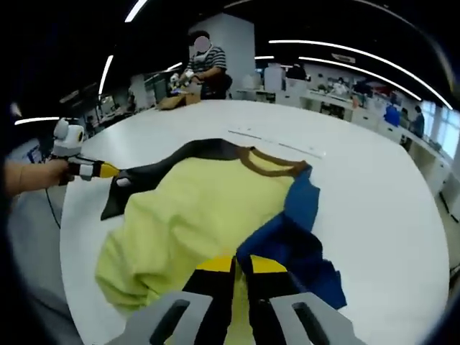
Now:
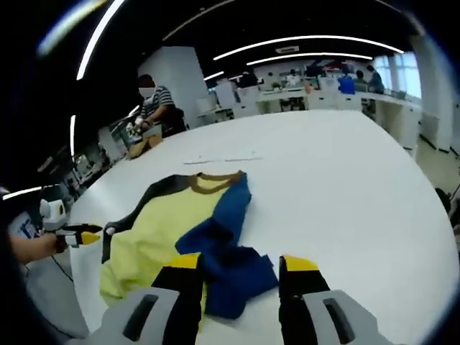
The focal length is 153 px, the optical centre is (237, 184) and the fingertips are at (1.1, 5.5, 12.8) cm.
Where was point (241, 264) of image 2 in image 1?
[315, 280]
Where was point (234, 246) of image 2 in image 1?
[320, 257]
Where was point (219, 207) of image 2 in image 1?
[290, 201]
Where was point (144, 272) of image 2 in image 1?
[174, 267]
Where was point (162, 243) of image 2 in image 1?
[203, 227]
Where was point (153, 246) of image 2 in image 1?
[193, 230]
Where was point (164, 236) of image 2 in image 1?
[205, 217]
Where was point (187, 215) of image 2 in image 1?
[241, 196]
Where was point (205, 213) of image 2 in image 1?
[265, 200]
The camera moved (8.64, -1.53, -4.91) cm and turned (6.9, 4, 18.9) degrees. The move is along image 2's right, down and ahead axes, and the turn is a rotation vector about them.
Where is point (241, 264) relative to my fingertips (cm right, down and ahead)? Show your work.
Same point in image 1: (315, 280)
Lens distortion: too large to triangulate
Depth by eye ≈ 14.8 cm
Right of the camera ≈ 0.4 cm
Down from the camera ≈ 8.7 cm
From the fingertips = (right, down, depth) − fingertips = (0.4, 8.7, 14.8) − (1.1, 5.5, 12.8) = (-0.7, 3.2, 2.0) cm
Between the fingers? no
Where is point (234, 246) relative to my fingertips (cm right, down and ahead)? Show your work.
Same point in image 1: (320, 257)
Lens distortion: too large to triangulate
Depth by eye ≈ 16.9 cm
Right of the camera ≈ -0.3 cm
Down from the camera ≈ 7.3 cm
From the fingertips = (right, down, depth) − fingertips = (-0.3, 7.3, 16.9) − (1.1, 5.5, 12.8) = (-1.4, 1.8, 4.1) cm
Between the fingers? no
